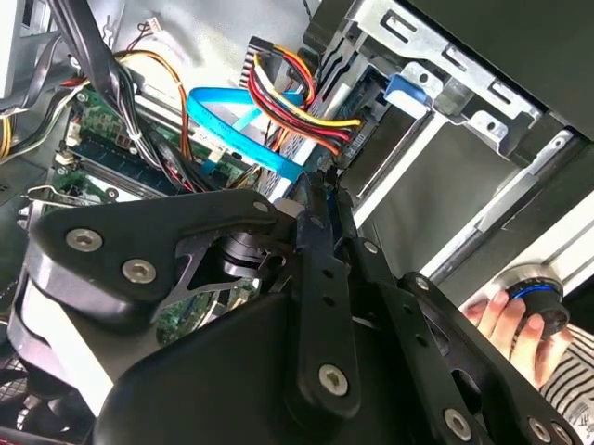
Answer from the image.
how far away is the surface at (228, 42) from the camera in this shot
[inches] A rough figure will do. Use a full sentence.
The camera's distance to the surface at (228, 42) comes out to 11 in.

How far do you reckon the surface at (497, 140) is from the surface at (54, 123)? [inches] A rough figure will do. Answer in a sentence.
The Euclidean distance from the surface at (497, 140) to the surface at (54, 123) measures 12 in.

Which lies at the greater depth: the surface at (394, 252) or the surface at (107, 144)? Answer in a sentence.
Of the two, the surface at (394, 252) and the surface at (107, 144), the farther is the surface at (107, 144).

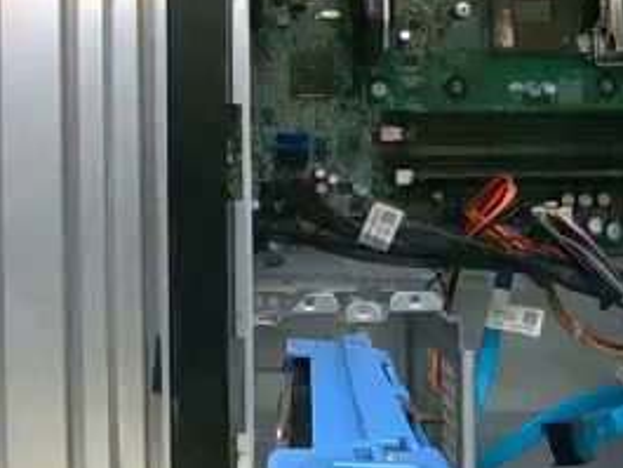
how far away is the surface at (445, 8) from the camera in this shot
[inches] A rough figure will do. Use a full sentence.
The camera's distance to the surface at (445, 8) comes out to 18 in.

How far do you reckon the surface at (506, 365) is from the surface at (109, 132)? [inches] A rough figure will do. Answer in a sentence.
The Euclidean distance from the surface at (506, 365) to the surface at (109, 132) measures 9 in.

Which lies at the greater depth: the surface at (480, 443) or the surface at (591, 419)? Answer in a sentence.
Of the two, the surface at (480, 443) and the surface at (591, 419), the farther is the surface at (480, 443).

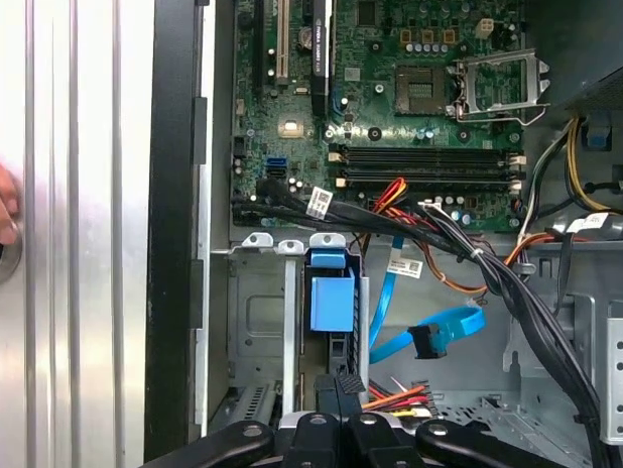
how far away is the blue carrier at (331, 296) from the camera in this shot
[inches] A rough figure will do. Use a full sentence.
The camera's distance to the blue carrier at (331, 296) comes out to 8 in.

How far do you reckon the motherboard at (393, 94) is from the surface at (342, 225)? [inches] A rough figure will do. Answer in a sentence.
The Euclidean distance from the motherboard at (393, 94) to the surface at (342, 225) measures 6 in.

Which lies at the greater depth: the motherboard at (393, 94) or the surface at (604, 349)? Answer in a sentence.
Of the two, the motherboard at (393, 94) and the surface at (604, 349), the farther is the motherboard at (393, 94).

